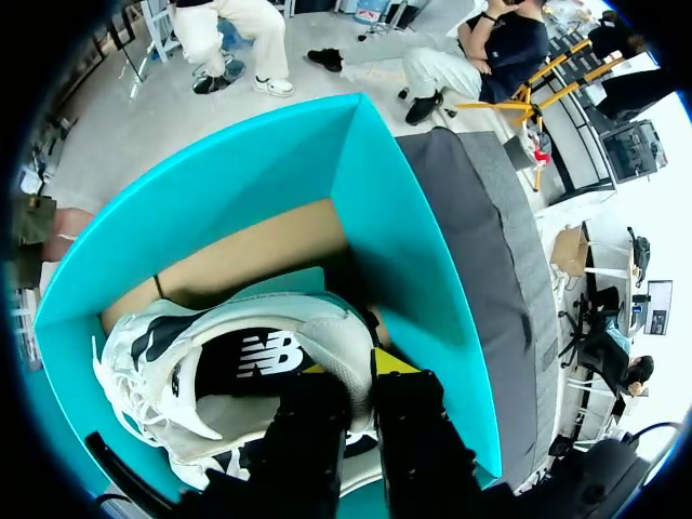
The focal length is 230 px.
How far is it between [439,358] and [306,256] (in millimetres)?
146

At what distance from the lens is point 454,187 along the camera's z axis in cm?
26.4

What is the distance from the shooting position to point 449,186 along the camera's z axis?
0.859 ft

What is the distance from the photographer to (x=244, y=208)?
15.2 centimetres

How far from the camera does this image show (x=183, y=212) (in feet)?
0.35

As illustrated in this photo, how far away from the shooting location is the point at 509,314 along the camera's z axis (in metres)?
0.28

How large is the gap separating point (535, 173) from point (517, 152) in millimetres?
571

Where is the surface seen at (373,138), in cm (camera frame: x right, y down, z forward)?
(0.5, -6.2, 9.9)

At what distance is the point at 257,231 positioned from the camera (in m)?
0.20

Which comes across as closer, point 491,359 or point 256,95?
point 491,359

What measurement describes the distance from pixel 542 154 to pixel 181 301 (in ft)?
5.81

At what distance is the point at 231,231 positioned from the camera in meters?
0.18

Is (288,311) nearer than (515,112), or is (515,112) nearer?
(288,311)

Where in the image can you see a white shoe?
(216, 358)

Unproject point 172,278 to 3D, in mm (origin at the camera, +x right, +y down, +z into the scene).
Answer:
(-196, 13, 172)

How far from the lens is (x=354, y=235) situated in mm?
197

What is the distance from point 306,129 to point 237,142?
0.114 ft

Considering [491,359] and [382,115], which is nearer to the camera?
[491,359]
